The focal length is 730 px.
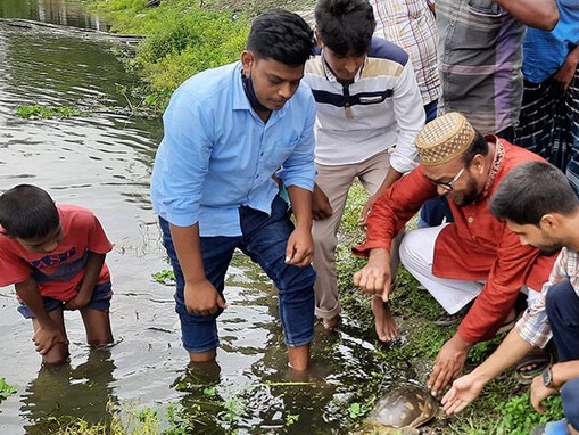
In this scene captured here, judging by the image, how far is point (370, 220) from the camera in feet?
13.1

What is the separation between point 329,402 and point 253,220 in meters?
1.05

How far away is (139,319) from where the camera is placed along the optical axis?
507 cm

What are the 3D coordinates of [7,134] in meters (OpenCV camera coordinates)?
(-3.80, -1.11, 9.77)

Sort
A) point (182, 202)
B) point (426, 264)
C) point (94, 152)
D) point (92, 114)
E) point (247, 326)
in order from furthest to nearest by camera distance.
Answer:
point (92, 114), point (94, 152), point (247, 326), point (426, 264), point (182, 202)

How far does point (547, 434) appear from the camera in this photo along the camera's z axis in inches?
113

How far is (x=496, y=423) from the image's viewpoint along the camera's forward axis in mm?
3317

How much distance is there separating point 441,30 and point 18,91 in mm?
10127

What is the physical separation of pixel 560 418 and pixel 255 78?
1955mm

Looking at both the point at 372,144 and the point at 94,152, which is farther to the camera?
the point at 94,152

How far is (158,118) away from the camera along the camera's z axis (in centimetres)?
1086

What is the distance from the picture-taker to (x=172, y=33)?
49.7 feet

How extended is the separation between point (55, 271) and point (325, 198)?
5.29 feet

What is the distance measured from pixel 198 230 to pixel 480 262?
1.46m

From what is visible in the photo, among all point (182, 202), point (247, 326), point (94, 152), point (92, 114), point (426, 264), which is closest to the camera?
point (182, 202)

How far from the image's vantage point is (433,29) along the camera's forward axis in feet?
15.2

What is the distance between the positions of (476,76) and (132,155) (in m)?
5.98

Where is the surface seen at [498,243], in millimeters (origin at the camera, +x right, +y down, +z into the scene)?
(1037, 127, 3627)

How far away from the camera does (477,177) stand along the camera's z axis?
3.48 meters

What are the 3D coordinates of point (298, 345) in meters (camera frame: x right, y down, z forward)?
(0.05, 0.69, 3.96)

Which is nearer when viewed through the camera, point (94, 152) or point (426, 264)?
point (426, 264)

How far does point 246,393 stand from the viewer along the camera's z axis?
4.00m
